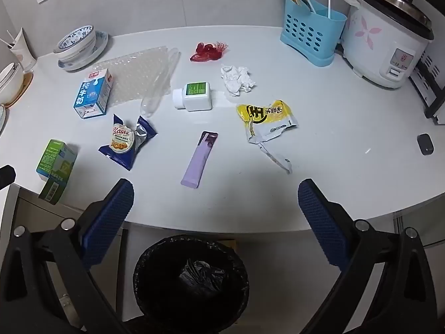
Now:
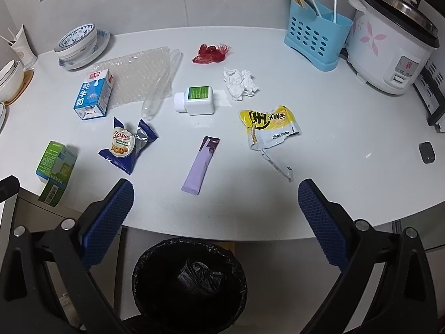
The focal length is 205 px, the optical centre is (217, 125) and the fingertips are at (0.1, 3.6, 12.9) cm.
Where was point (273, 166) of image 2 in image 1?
[271, 158]
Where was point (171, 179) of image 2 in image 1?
[170, 173]
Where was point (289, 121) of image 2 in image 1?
[286, 115]
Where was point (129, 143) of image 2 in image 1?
[129, 138]
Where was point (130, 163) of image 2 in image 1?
[129, 158]
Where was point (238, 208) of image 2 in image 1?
[237, 201]
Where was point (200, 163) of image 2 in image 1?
[199, 157]
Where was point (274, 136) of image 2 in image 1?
[271, 130]
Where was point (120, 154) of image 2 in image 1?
[120, 150]
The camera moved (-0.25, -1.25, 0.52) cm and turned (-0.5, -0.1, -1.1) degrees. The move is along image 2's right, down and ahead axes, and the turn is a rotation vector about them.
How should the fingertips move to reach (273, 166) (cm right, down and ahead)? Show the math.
In image 1: (271, 158)
Lens distortion: small
Corrected for the turn = (271, 158) rotated by (0.5, 0.1, 1.1) degrees = (271, 157)
Shift in y = 157 − 166 = -9 px, too small to triangulate
Depth ≈ 31.6 cm
Right of the camera ≈ 8.9 cm
Down from the camera ≈ 6.5 cm
Offset = (right, down, depth) − fingertips = (8.9, 6.5, 31.6) − (0.1, 3.6, 12.9) = (8.8, 2.9, 18.7) cm
If I closed now, would that point be between the fingertips? no
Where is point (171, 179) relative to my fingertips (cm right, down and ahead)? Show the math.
In image 1: (170, 173)
Lens distortion: small
Corrected for the turn = (170, 173) rotated by (0.5, 0.1, 1.1) degrees = (170, 170)
Shift in y = 170 − 179 = -9 px, too small to triangulate
Depth ≈ 31.1 cm
Right of the camera ≈ -7.3 cm
Down from the camera ≈ 8.5 cm
Offset = (right, down, depth) − fingertips = (-7.3, 8.5, 31.1) − (0.1, 3.6, 12.9) = (-7.4, 4.9, 18.2) cm
If I closed now, would that point be between the fingertips? no
